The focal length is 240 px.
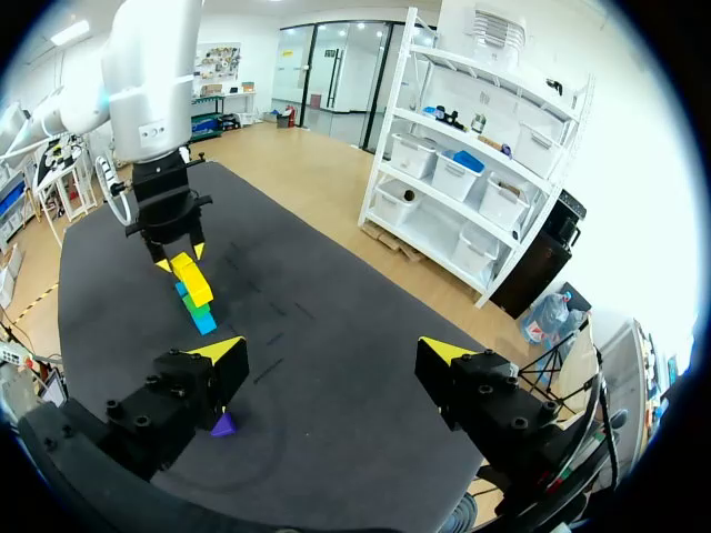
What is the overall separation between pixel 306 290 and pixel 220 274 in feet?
0.57

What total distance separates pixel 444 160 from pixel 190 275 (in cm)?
137.4

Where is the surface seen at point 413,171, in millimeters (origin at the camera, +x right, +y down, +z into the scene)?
(466, -562, 1384)

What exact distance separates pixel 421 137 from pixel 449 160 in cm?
54.8

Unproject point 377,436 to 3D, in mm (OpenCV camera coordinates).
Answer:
(51, 253, 261)

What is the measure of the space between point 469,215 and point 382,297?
3.557 feet

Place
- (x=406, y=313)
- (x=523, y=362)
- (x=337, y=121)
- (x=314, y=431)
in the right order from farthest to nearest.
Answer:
(x=337, y=121) > (x=523, y=362) > (x=406, y=313) > (x=314, y=431)

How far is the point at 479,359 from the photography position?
7.4 cm

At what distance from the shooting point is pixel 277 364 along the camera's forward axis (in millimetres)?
321

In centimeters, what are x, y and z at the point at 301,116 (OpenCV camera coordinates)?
(-70.9, -258.7, 363.9)

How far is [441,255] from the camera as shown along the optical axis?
4.925 feet

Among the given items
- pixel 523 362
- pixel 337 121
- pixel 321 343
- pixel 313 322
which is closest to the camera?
pixel 321 343

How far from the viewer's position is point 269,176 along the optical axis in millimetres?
2247

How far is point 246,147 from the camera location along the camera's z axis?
279.2 centimetres

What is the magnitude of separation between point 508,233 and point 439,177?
54.3 cm

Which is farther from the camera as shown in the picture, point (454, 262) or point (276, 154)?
point (276, 154)

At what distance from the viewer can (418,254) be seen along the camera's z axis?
165.8 centimetres

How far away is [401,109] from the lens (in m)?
1.23

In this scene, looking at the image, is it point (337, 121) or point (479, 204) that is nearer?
point (479, 204)

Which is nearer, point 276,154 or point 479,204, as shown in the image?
point 479,204

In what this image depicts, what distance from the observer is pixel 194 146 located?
2.71 meters

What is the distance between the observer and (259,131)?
336.8 cm

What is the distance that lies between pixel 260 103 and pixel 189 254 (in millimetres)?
4422
